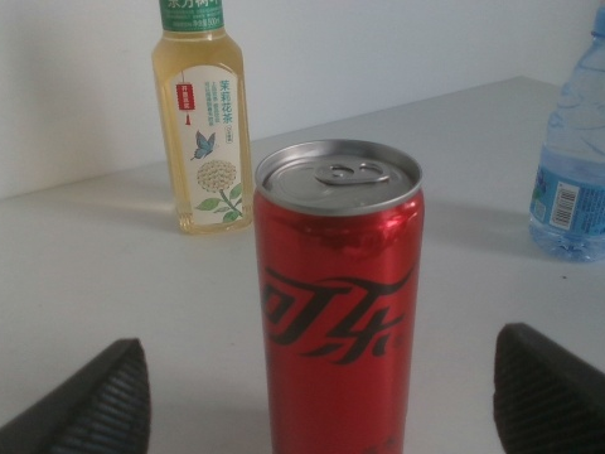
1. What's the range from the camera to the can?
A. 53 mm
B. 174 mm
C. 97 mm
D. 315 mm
B. 174 mm
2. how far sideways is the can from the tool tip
right: 6 mm
